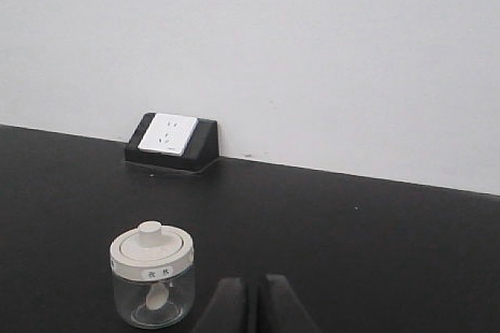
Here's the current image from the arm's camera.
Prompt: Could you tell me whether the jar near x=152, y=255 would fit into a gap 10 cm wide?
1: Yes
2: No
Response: 1

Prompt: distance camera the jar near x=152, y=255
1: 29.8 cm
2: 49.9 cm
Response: 2

